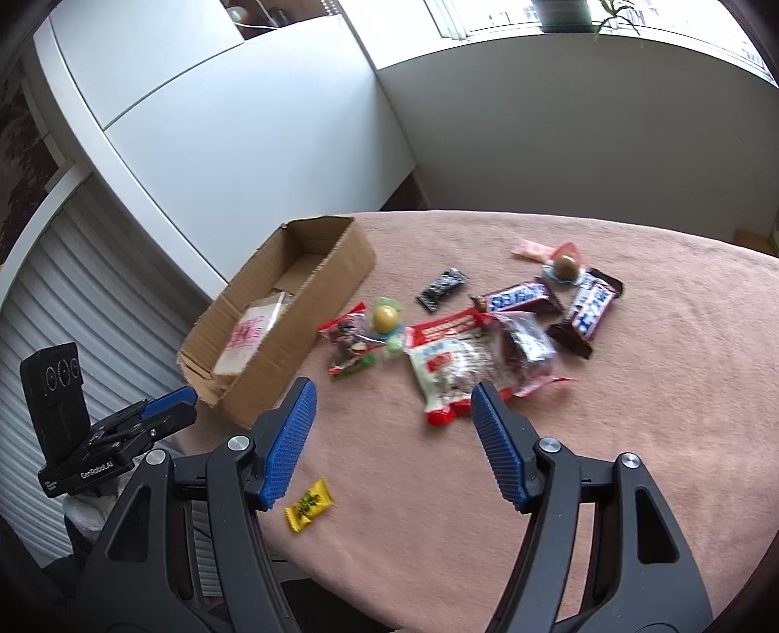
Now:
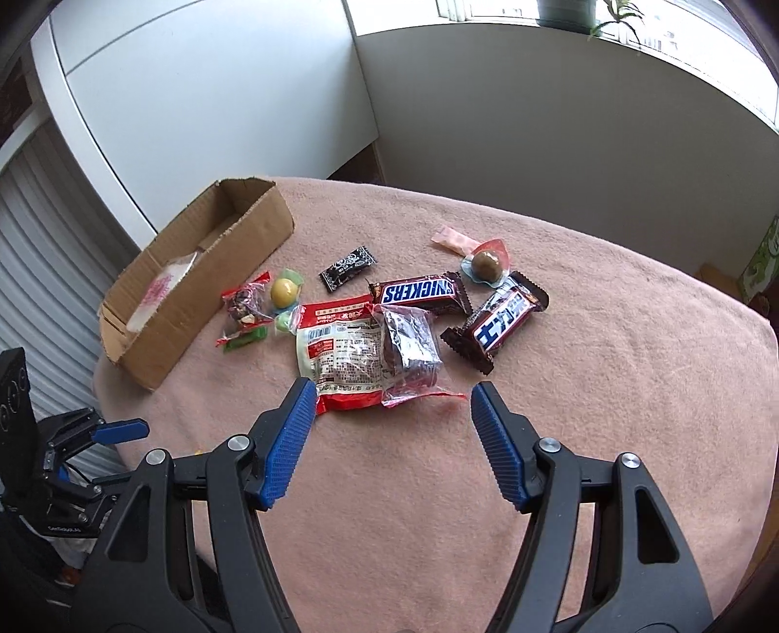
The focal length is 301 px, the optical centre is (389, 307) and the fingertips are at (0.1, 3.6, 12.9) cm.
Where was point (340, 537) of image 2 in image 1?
[484, 531]
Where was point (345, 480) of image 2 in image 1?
[483, 475]
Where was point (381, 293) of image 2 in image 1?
[487, 304]
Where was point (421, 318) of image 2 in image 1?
[530, 319]
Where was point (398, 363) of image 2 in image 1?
[522, 360]
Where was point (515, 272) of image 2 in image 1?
[591, 269]
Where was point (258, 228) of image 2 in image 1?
[346, 262]
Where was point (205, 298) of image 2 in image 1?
[302, 334]
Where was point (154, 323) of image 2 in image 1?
[256, 362]
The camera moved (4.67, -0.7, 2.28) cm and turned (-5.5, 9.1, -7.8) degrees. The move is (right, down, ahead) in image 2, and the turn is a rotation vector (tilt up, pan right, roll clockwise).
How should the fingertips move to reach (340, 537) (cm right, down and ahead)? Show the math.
Same point in image 1: (484, 531)
Lens distortion: too large to triangulate
Estimated depth ≈ 13.8 cm
Right of the camera ≈ -2.9 cm
Down from the camera ≈ 13.7 cm
From the fingertips = (right, down, depth) - fingertips = (-2.9, 13.7, 13.8) - (0.1, 3.6, 12.9) = (-3.0, 10.1, 0.9) cm
Between the fingers? no
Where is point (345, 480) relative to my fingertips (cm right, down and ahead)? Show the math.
Same point in image 1: (483, 475)
Lens distortion: too large to triangulate
Estimated depth ≈ 16.1 cm
Right of the camera ≈ -2.7 cm
Down from the camera ≈ 10.6 cm
From the fingertips = (right, down, depth) - fingertips = (-2.7, 10.6, 16.1) - (0.1, 3.6, 12.9) = (-2.8, 7.0, 3.2) cm
Between the fingers? no
